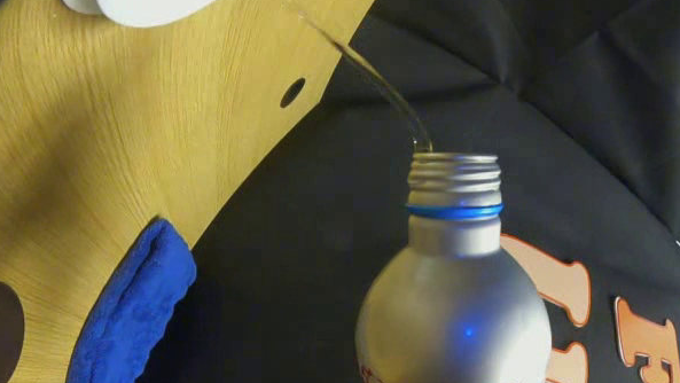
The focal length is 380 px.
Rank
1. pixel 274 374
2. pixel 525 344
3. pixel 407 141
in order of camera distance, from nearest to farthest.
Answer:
1. pixel 525 344
2. pixel 274 374
3. pixel 407 141

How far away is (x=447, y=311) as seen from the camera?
0.269 feet

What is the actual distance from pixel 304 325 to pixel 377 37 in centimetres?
56.4

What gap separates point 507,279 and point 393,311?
32 mm

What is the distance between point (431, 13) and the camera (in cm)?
66.6

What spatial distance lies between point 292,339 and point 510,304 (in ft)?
1.008

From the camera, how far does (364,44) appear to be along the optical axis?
62.6 centimetres

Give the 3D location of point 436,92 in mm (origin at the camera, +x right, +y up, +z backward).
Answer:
(157, 201, -609)

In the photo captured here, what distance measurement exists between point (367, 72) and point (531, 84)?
14.52 inches

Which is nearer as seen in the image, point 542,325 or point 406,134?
point 542,325

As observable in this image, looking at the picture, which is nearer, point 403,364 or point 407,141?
point 403,364

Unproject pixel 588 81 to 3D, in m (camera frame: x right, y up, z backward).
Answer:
(0.531, 0.313, -0.664)

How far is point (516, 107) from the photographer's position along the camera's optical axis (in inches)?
25.18

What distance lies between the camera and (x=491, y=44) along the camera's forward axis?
2.199 feet

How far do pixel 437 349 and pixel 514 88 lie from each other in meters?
0.731

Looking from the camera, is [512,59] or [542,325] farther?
[512,59]

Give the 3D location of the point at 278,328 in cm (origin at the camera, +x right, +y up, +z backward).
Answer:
(-7.0, -15.2, -34.8)

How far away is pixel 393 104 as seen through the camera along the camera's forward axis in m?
0.591

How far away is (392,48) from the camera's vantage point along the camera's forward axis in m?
0.631

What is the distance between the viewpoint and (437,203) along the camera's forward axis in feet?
0.302

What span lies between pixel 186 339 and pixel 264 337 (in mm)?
84

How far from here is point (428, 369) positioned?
79 mm

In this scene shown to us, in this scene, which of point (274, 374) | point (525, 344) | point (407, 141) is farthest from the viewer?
point (407, 141)
